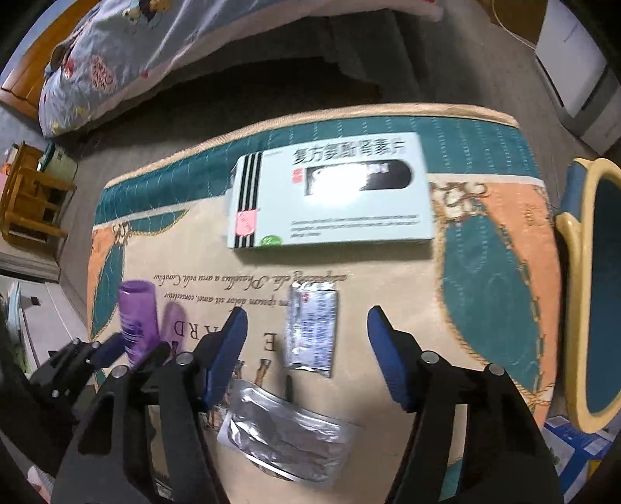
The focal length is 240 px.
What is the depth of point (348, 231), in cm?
13.0
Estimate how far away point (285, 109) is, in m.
0.469
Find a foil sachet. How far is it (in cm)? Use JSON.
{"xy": [313, 330], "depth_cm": 13.9}
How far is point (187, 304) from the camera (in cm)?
17.5
